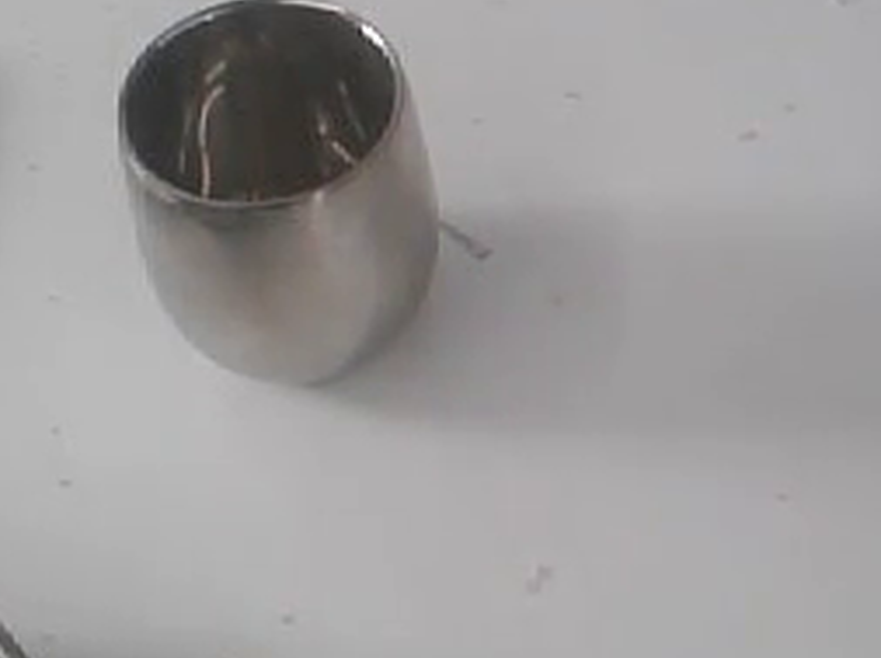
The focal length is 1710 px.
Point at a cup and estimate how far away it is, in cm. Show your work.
Position in the image: (269, 137)
Edges: (244, 2), (320, 381)
Size in the image = sqrt((320 - 244)^2 + (381 - 2)^2) = 387 px
True size: about 9.4 cm
Distance from the camera = focal length * true size / size in the image = 1710 * 9.4 / 387 = 41.5 cm
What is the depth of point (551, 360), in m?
0.448
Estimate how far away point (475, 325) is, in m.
0.456
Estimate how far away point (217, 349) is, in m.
0.438
